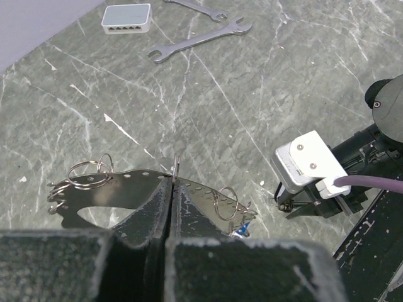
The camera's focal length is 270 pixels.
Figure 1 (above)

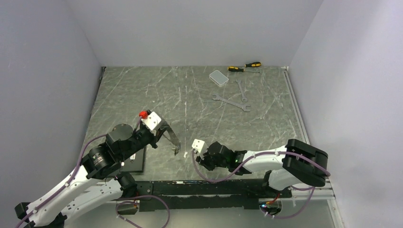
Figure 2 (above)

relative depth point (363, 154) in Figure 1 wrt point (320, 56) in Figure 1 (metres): -0.253
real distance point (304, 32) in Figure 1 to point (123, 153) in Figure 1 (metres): 0.433
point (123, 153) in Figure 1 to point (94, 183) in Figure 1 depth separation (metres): 0.311
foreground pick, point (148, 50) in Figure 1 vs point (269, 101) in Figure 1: point (269, 101) in Figure 1
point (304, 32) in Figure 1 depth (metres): 0.563
